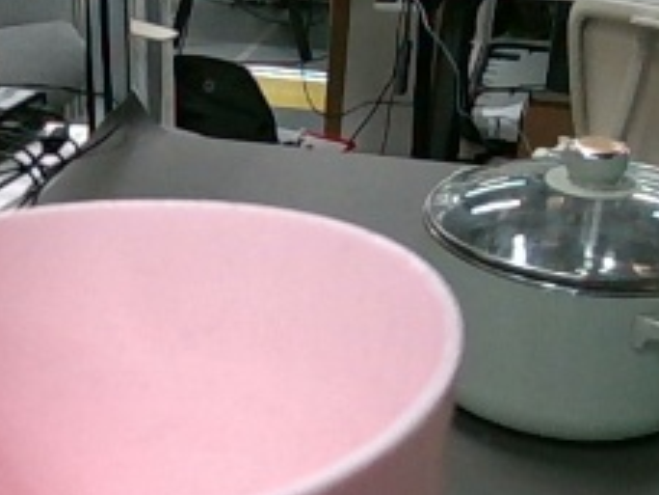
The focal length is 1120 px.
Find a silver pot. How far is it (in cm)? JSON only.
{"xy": [593, 264], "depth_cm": 75.4}
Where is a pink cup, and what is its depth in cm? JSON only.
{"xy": [91, 467], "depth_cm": 14.3}
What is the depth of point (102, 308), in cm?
13.6
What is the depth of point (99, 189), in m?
1.233
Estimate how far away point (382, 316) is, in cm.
12.0
